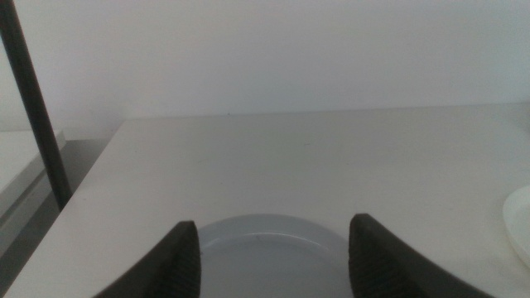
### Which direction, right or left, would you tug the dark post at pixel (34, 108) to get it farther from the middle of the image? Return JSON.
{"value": "left"}

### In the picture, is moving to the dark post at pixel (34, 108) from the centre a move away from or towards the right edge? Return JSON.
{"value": "away from"}

